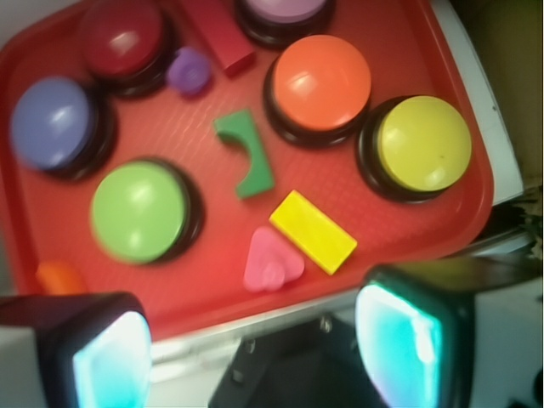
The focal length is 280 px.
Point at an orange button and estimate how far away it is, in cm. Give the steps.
Location: (321, 74)
Edge pixels: (273, 82), (370, 82)
Size in pixels = 370 - 273 = 97 px
Real size: about 7.1 cm
Distance = focal length * real size / size in pixels = 280 * 7.1 / 97 = 20.5 cm
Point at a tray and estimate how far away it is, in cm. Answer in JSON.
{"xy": [193, 292], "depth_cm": 23.7}
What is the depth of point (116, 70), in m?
0.220
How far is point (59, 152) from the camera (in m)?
0.218
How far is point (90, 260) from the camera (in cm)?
24.3
